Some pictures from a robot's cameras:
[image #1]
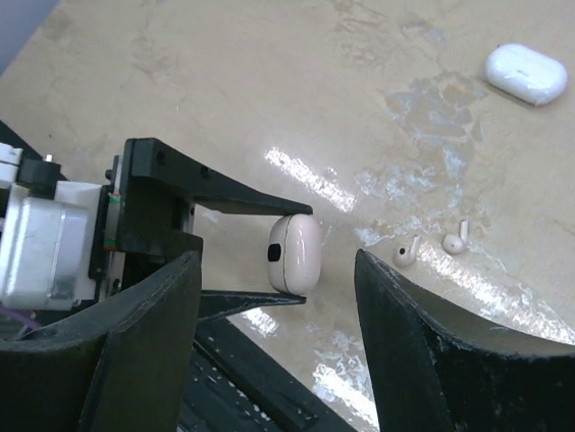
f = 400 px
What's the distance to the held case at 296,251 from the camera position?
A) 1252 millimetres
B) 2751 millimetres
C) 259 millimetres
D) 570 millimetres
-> C
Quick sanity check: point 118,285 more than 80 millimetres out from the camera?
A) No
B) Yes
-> B
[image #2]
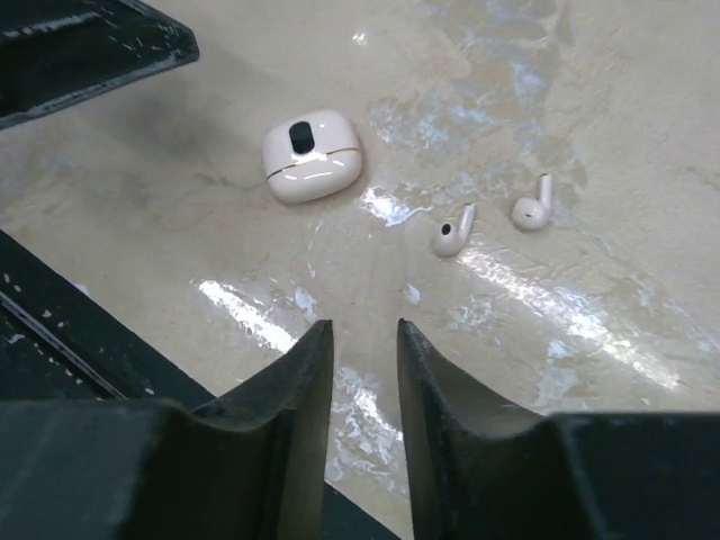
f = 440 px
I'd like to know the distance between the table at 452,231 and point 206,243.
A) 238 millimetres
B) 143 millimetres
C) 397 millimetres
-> B
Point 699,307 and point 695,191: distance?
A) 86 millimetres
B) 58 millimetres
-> B
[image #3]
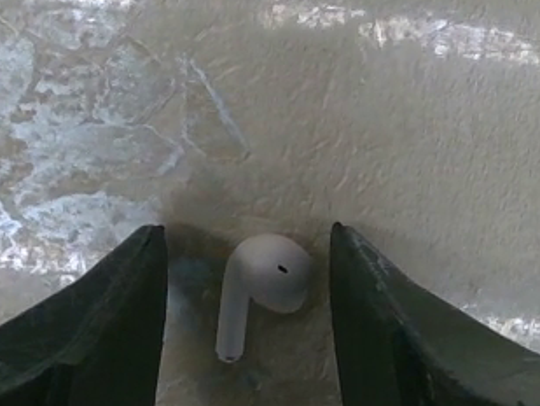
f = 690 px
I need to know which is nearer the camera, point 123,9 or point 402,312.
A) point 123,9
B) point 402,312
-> B
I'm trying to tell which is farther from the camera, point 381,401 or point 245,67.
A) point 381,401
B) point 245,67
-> B
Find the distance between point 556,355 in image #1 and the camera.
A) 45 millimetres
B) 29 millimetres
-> A
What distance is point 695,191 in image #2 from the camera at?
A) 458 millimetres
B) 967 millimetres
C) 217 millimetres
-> C
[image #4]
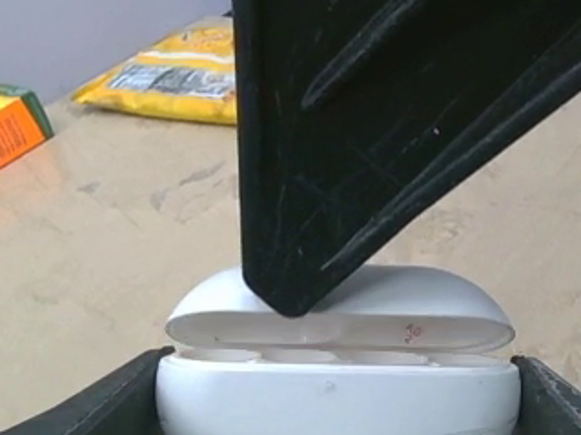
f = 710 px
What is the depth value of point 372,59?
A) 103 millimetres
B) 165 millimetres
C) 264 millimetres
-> A
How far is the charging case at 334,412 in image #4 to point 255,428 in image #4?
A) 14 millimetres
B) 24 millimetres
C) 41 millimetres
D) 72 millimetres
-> A
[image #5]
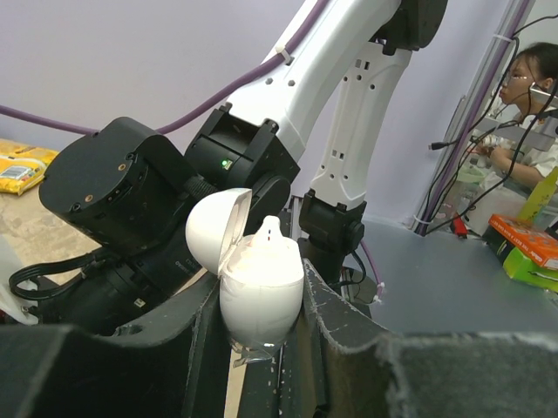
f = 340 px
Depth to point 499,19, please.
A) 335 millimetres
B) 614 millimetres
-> B
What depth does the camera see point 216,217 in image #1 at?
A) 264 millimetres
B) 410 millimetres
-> B
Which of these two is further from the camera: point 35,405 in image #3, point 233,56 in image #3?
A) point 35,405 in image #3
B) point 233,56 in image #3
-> B
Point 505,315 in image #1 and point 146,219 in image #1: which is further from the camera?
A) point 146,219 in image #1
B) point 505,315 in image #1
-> B
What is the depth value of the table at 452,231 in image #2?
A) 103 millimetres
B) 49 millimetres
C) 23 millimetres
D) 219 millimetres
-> D
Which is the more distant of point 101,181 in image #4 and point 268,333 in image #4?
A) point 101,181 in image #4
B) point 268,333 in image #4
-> A
